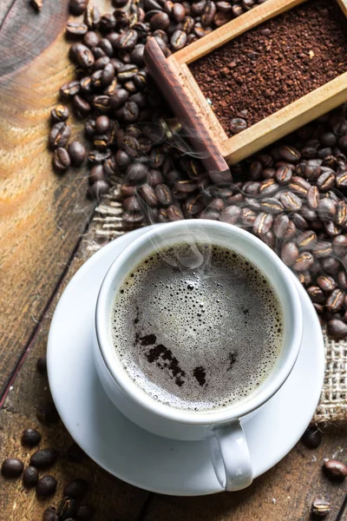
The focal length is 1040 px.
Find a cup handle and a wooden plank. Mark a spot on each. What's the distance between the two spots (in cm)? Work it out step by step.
Cup handle: at (231, 457), depth ≈ 46.1 cm
Wooden plank: at (182, 106), depth ≈ 57.2 cm
Difference in the image plane ≈ 17.4 cm
Depth difference = 57.2 − 46.1 = 11.1 cm
Straight-line distance = √(difference in the image plane² + depth difference²) = √(17.4² + 11.1²) = 20.6 cm
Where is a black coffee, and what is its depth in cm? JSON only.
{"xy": [197, 326], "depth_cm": 50.8}
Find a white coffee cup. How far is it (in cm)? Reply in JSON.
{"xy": [175, 418], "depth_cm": 46.7}
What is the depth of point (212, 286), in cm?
51.5
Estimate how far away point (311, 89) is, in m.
0.584
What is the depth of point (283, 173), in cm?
58.6
